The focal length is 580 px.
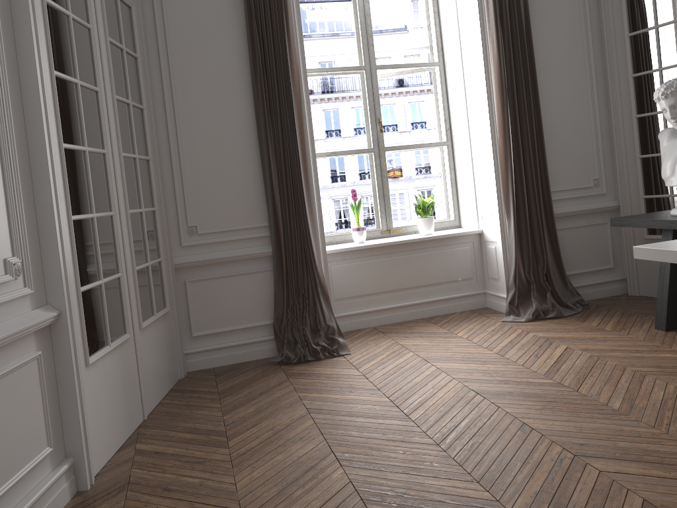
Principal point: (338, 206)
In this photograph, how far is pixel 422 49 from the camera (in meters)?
8.23

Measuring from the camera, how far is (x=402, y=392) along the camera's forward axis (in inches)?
129

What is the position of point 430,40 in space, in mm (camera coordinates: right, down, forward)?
(872, -1568, 5528)

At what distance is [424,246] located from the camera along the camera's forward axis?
5.01 m

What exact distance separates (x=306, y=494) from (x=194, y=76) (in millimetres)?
2938

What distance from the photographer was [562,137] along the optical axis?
4.96 m

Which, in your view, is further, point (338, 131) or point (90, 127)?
point (338, 131)

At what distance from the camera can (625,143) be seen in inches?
193

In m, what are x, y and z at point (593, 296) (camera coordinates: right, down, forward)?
(2.18, 0.77, 5.00)

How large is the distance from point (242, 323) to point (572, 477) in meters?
2.60

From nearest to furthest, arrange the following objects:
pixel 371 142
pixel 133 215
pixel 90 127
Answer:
pixel 90 127, pixel 133 215, pixel 371 142

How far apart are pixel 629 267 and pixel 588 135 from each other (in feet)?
3.86

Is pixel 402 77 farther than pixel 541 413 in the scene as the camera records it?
Yes

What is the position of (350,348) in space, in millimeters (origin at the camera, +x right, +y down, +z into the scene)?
(85, 1042, 4297)

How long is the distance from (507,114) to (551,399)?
243cm

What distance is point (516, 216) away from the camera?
15.5 ft

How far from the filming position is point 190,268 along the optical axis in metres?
4.17

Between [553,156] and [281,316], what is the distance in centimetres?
264

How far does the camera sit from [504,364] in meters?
3.57

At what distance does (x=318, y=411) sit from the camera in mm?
3136

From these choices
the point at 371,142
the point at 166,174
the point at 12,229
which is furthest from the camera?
the point at 371,142

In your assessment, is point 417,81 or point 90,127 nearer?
point 90,127

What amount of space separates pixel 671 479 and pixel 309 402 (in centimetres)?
180
